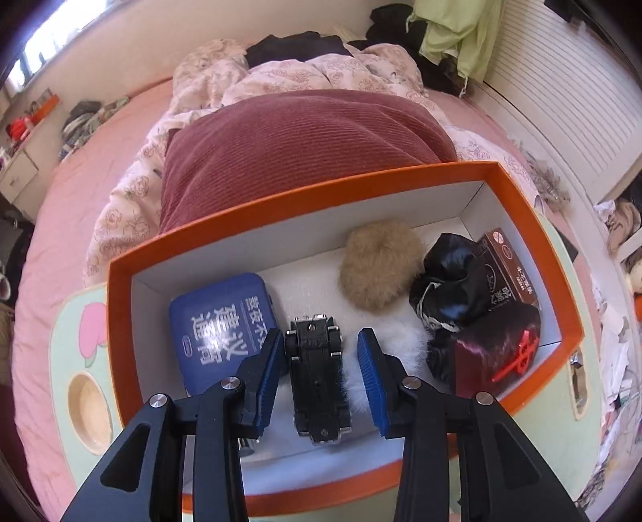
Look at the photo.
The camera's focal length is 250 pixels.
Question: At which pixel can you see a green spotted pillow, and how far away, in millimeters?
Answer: not in frame

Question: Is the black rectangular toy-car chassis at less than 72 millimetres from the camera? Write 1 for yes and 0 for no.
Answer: 0

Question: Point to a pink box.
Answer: not in this picture

